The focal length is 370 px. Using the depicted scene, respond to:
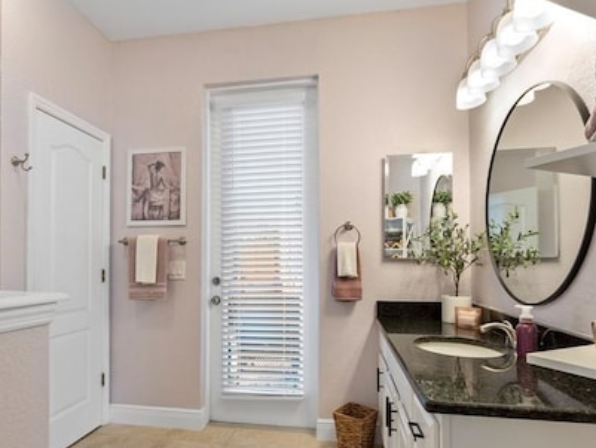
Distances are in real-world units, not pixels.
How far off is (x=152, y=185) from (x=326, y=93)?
137 centimetres

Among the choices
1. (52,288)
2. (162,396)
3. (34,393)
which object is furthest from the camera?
(162,396)

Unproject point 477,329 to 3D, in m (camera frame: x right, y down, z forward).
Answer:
(0.92, 0.56, 1.97)

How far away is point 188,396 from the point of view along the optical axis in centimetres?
246

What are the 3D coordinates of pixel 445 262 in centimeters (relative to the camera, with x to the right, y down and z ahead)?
(86, 24, 228)

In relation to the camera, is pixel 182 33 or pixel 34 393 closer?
pixel 34 393

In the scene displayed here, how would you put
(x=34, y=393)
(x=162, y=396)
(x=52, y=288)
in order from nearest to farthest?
(x=34, y=393), (x=52, y=288), (x=162, y=396)

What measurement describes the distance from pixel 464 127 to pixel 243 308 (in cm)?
189

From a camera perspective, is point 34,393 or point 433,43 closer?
point 34,393

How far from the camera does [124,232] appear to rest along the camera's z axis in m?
2.63

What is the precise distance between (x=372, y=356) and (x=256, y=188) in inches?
54.7

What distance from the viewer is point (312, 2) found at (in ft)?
8.14

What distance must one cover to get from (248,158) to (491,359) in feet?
6.38

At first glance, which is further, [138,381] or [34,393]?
[138,381]

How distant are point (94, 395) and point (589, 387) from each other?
2688mm

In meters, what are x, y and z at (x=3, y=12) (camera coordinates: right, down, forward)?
(-1.52, -1.07, 1.89)

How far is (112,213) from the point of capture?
8.69 feet

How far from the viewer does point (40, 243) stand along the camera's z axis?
2.01m

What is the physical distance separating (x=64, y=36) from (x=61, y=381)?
7.04 ft

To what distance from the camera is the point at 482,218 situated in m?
2.27

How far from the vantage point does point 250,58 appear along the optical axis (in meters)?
2.68

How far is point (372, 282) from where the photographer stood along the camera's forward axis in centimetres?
245

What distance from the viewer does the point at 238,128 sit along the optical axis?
2746mm
